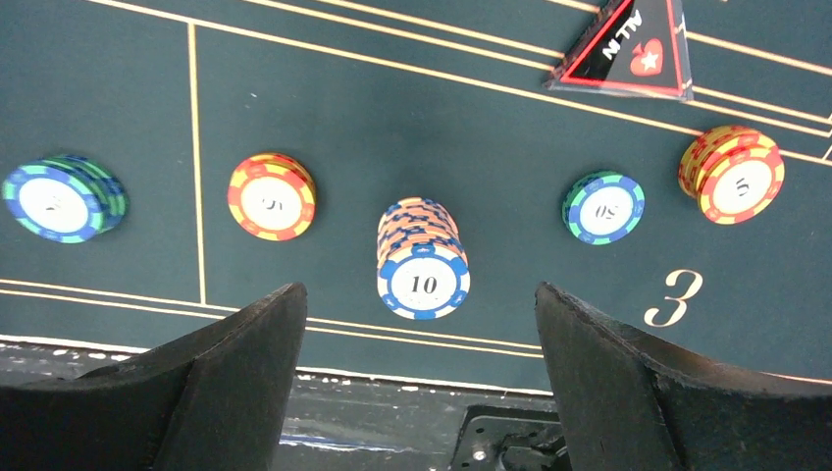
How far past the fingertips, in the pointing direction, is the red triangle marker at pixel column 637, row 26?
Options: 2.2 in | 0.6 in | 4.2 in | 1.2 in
4.2 in
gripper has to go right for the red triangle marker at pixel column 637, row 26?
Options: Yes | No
Yes
